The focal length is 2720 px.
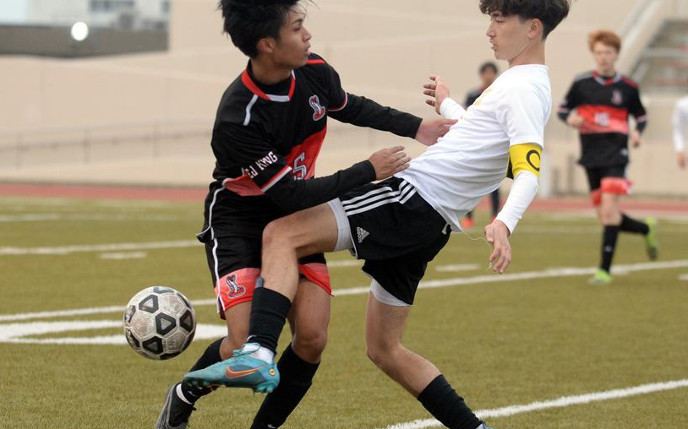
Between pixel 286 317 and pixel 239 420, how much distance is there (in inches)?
91.5

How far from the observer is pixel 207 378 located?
369 inches

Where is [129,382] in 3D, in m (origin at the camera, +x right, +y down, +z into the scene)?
(-1.10, 0.86, 13.92)

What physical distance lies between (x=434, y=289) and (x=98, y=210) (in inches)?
805

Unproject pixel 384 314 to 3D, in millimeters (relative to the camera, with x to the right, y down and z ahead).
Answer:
(160, 390, 10584)

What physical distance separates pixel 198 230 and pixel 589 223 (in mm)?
7369

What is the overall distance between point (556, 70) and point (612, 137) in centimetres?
3890

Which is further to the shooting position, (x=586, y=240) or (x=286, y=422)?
(x=586, y=240)

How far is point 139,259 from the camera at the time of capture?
27.4 m

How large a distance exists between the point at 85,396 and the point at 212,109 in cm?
5798

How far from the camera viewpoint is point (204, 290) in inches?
897

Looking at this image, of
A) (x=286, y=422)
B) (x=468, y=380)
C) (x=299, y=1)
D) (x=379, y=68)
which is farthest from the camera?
(x=379, y=68)

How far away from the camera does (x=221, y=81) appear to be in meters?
71.1

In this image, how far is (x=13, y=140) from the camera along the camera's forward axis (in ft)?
240

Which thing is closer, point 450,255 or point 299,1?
point 299,1

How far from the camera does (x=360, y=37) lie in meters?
77.9

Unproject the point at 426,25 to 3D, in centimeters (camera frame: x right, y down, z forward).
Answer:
(234, -536, 7713)

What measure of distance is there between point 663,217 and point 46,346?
2909 centimetres

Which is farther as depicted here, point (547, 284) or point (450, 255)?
point (450, 255)

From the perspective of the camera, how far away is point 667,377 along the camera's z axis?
49.2 feet

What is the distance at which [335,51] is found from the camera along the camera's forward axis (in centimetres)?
7176

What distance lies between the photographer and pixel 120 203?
157 ft

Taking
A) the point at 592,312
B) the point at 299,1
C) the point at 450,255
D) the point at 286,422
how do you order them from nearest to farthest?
the point at 299,1 → the point at 286,422 → the point at 592,312 → the point at 450,255
